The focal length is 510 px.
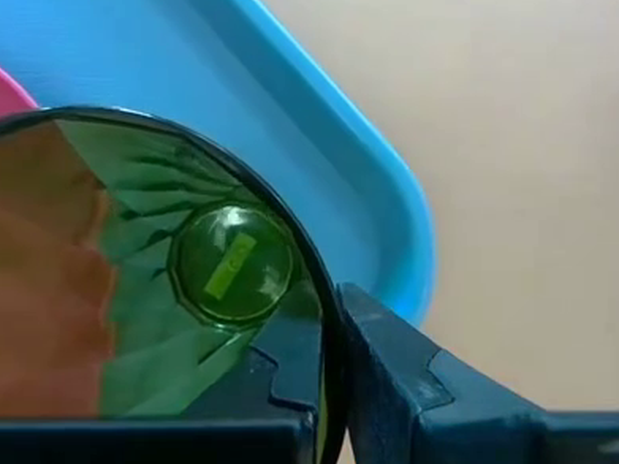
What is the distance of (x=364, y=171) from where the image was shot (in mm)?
231

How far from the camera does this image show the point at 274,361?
70mm

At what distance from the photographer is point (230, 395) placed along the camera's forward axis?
6.1 cm

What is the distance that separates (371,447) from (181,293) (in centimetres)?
6.5

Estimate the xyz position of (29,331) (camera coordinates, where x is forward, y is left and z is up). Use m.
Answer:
(0.111, 0.062, -0.022)

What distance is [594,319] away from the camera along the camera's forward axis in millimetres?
241

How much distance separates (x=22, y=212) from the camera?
0.340ft

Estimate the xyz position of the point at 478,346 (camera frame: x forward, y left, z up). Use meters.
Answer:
(0.241, -0.078, -0.053)

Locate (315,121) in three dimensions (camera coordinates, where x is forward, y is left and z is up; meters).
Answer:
(0.233, -0.003, 0.050)

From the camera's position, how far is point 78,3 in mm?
240

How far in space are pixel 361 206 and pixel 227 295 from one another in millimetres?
124

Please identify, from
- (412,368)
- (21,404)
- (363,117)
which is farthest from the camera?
(363,117)

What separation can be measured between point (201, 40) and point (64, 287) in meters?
0.161

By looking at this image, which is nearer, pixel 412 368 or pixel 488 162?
pixel 412 368

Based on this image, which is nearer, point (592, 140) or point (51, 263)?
point (51, 263)

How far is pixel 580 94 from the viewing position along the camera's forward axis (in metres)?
0.241

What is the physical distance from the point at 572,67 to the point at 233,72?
6.19 inches

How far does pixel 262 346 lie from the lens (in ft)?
0.246

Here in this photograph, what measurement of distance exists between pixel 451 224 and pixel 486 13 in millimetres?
100

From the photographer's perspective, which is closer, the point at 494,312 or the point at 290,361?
the point at 290,361

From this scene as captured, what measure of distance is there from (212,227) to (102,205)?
0.026 meters

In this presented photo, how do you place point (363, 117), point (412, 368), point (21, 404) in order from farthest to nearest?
1. point (363, 117)
2. point (21, 404)
3. point (412, 368)

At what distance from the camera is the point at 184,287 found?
0.416 feet
